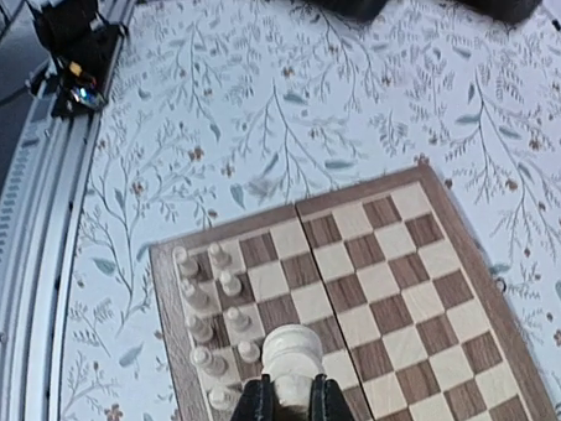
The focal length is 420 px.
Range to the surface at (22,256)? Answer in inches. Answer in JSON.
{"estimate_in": 16.2}
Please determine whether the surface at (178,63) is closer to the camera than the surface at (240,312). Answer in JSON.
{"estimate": false}
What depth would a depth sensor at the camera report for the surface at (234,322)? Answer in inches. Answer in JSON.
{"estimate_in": 13.3}
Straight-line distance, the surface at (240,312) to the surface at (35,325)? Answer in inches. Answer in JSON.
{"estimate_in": 8.8}
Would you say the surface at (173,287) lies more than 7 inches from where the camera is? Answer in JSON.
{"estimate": true}
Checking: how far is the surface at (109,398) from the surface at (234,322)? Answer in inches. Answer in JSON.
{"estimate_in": 5.5}
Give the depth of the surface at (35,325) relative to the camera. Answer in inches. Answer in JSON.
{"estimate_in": 14.7}
